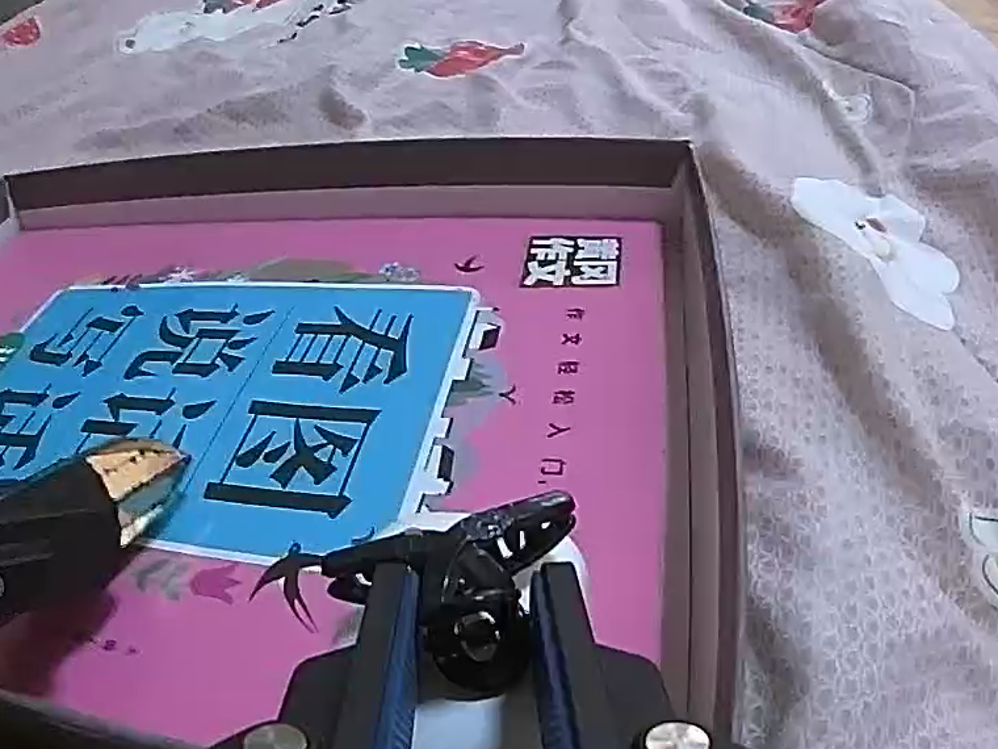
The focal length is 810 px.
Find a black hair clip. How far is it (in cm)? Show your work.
Location: (476, 626)
Edges: (410, 529), (442, 673)
Apparent size = √((442 - 410)² + (673 - 529)²) = 148 px
Real size ≈ 2.3 cm
Distance from the camera = focal length × real size / apparent size = 810 × 2.3 / 148 = 12.6 cm
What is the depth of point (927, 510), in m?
0.170
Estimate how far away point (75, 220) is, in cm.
32.0
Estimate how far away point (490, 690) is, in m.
0.119
